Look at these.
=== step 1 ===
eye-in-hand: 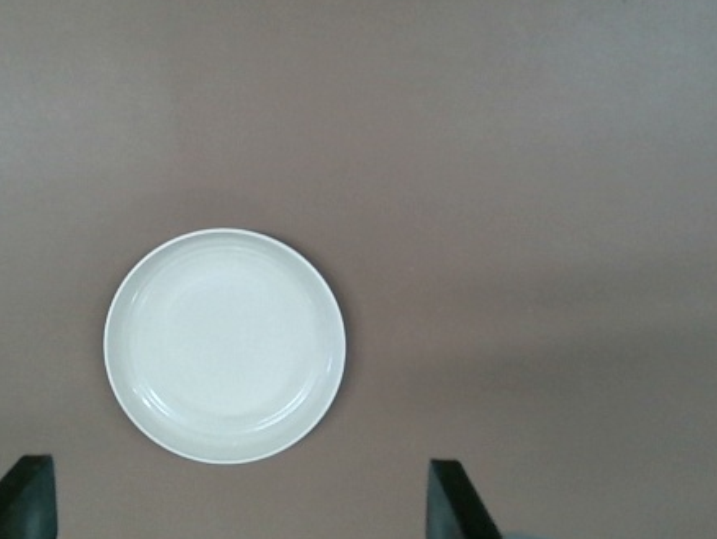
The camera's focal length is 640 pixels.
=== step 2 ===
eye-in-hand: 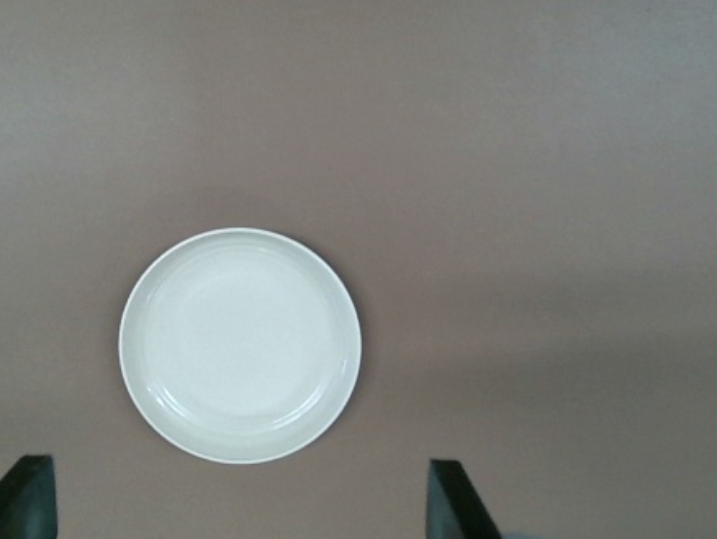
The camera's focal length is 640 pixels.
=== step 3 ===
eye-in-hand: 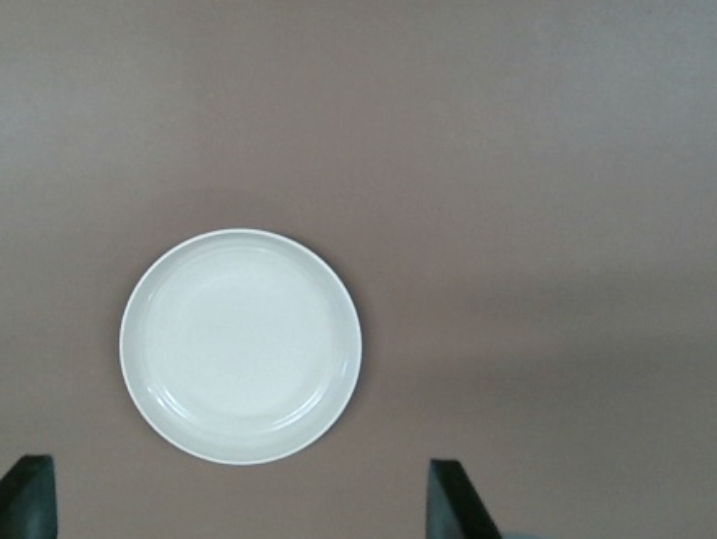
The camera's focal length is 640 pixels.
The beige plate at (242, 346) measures 0.200 m across.
